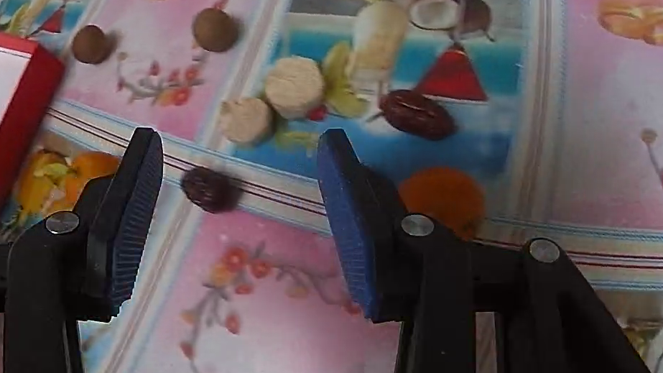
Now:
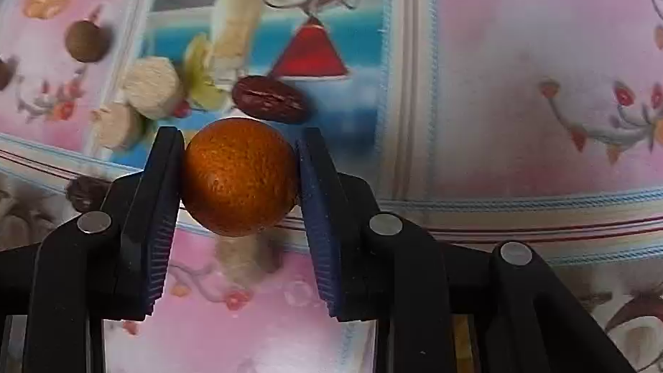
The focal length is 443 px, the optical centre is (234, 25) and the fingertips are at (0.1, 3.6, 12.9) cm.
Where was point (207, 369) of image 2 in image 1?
[313, 371]
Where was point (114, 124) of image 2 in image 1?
[248, 118]
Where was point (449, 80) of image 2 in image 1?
[571, 117]
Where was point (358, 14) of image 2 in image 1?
[498, 47]
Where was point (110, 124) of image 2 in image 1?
[243, 118]
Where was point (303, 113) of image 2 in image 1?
[446, 131]
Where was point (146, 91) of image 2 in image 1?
[289, 90]
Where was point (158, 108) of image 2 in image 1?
[300, 108]
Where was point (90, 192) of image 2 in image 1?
[214, 185]
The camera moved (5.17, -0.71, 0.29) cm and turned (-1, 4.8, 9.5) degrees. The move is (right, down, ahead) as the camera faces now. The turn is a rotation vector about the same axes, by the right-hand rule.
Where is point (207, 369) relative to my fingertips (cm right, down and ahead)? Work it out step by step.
In image 1: (313, 371)
Lens distortion: too large to triangulate
Depth ≈ 13.3 cm
Right of the camera ≈ -1.0 cm
Down from the camera ≈ 13.3 cm
From the fingertips = (right, down, depth) − fingertips = (-1.0, 13.3, 13.3) − (0.1, 3.6, 12.9) = (-1.1, 9.7, 0.4) cm
Would closing now pinch that exact spot? no
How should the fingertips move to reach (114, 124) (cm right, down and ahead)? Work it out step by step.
In image 1: (248, 118)
Lens distortion: small
Without the rotation = (248, 118) rotated by (1, -4.8, -9.5) degrees = (226, 109)
Shift in x = 226 − 114 = 112 px
Pixels from centre = 226 − 234 = -8 px
Depth = (focal length × move right − pixels from centre × move ahead) ÷ shift = (443 × 5.17 − (-8) × 0.29) ÷ 112 = (2290.31 − (-2.32)) ÷ 112 = 2292.63 ÷ 112 = 20.5 cm
Right of the camera ≈ -5.8 cm
Down from the camera ≈ 4.7 cm
From the fingertips = (right, down, depth) − fingertips = (-5.8, 4.7, 20.5) − (0.1, 3.6, 12.9) = (-5.9, 1.1, 7.6) cm
Would closing now pinch that exact spot? no
